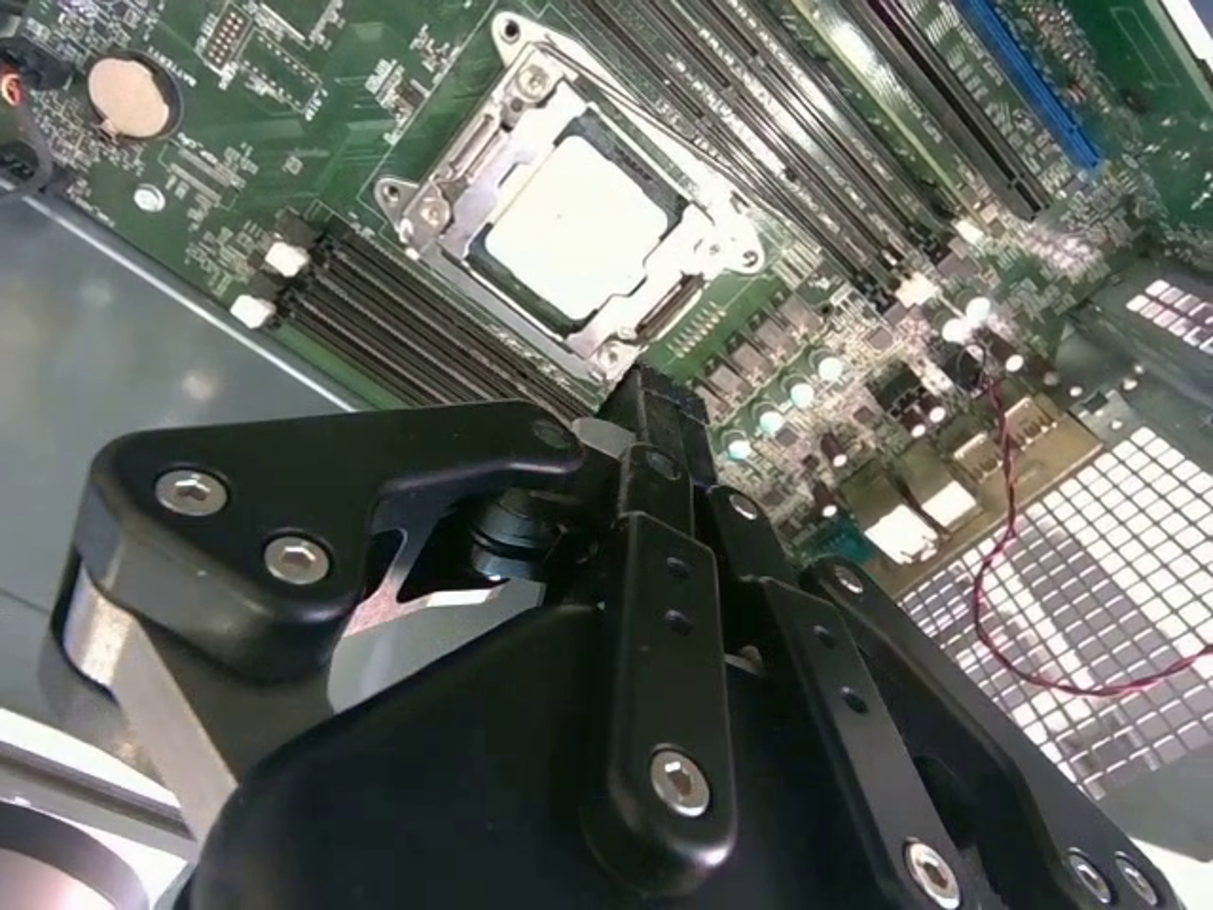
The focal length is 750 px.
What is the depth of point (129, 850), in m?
0.297
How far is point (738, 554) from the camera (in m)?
0.115
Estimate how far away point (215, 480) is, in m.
0.076
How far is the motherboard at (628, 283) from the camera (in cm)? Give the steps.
Physical size ~ 30.5 cm
Opposite edges: (190, 283), (1183, 283)
Size in the image = 1183 - 190 = 993 px
Depth = focal length * physical size / size in the image = 750 * 30.5 / 993 = 23.0 cm
